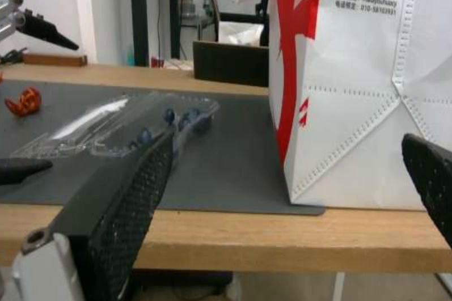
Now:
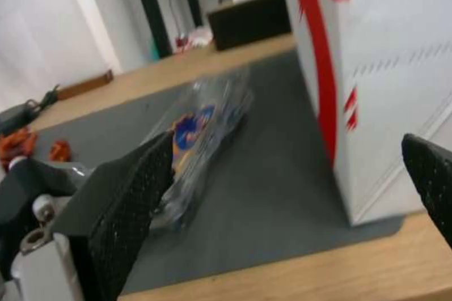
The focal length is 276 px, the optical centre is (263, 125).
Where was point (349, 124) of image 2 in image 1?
[301, 122]
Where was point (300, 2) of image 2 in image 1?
[281, 41]
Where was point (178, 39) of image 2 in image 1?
[155, 60]
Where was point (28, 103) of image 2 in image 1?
out of view
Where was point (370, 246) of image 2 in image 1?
[300, 218]
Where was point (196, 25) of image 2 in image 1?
[172, 56]
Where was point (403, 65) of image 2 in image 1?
[339, 94]
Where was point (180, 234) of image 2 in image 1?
hidden
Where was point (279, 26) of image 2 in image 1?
[252, 79]
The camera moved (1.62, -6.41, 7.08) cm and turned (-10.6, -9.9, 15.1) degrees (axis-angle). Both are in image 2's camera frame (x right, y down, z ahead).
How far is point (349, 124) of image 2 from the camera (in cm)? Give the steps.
Match in image 1: (301, 122)
Lens distortion: small
With the camera's turn undone = (301, 122) rotated by (10.6, 9.9, -15.1) degrees = (343, 52)
Parallax in y = 52 - 124 = -72 px
Pixels from centre = 52 - 125 = -73 px
Depth = (focal length * move down - pixels from centre * move ahead) / parallax = (276 * (-6.41) - (-73) * 7.08) / (-72) = (-1769.16 - (-516.84)) / (-72) = -1252.32 / (-72) = 17.4 cm
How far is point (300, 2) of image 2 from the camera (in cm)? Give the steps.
Match in image 1: (281, 41)
Lens distortion: small, but non-square pixels can throw off triangulation
Depth: about 22.7 cm
